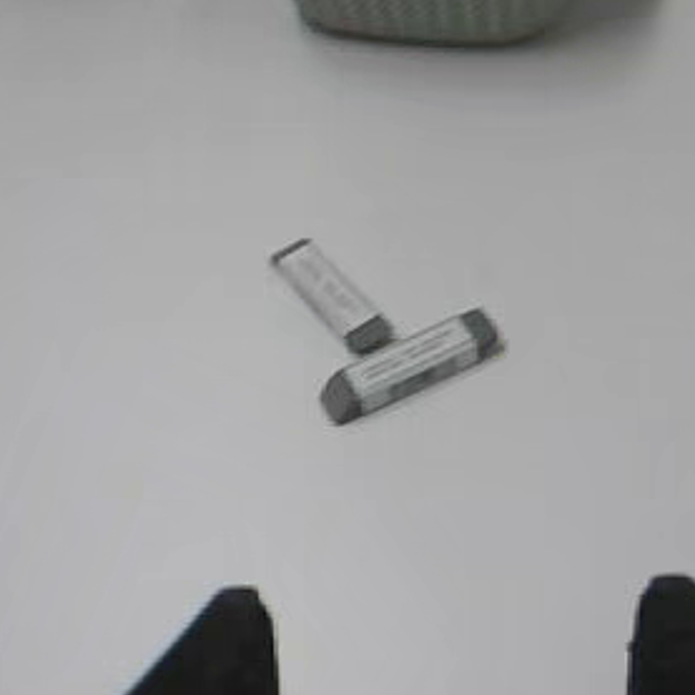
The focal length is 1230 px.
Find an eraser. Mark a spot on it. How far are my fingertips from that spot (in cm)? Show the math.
Where the fingertips would meet: pixel (457, 671), depth: about 12.1 cm
Eraser: pixel (450, 347), depth: about 41.4 cm
Ahead = object depth - fingertip depth = 41.4 - 12.1 = 29.3 cm
Right of the fingertips: about -0.5 cm
Down from the fingertips: about -4.7 cm
Total distance = sqrt(ahead^2 + right^2 + down^2) = sqrt(29.3^2 + (-0.5)^2 + (-4.7)^2) = 29.7 cm
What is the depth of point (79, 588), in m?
0.384
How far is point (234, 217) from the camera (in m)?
0.472
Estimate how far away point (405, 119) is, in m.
0.496
